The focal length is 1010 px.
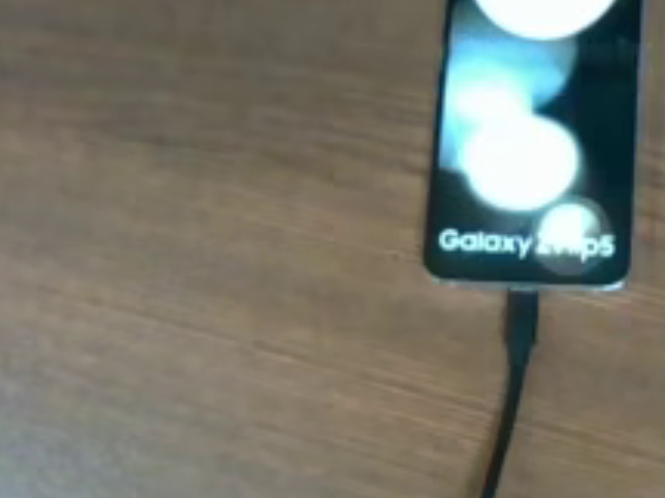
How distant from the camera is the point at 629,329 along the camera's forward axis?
0.324 m

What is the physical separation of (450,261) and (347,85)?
80 mm

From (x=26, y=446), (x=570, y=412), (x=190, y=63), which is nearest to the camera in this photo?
(x=570, y=412)

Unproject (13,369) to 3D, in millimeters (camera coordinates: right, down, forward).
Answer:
(-111, 44, 383)

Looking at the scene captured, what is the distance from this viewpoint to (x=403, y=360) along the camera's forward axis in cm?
34.3

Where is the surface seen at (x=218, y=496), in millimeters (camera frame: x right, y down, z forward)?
(-37, 84, 349)

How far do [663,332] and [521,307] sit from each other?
0.048m

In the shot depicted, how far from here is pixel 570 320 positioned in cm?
33.0

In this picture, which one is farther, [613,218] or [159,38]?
[159,38]

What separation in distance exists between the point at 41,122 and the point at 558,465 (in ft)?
0.765

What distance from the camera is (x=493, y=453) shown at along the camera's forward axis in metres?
0.326

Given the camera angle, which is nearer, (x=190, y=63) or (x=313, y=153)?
(x=313, y=153)

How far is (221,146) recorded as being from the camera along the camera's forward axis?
384 millimetres

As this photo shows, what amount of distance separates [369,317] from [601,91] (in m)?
0.112

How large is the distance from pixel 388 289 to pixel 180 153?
0.314 feet

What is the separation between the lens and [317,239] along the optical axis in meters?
0.364

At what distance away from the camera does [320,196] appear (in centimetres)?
36.8

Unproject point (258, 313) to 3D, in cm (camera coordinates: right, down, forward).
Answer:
(-2.4, 2.3, 36.3)

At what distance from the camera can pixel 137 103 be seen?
399 mm

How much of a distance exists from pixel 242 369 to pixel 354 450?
49mm

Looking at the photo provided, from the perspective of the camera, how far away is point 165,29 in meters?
0.405

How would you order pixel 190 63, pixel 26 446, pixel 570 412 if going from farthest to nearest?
pixel 190 63 > pixel 26 446 > pixel 570 412

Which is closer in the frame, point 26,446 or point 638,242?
point 638,242
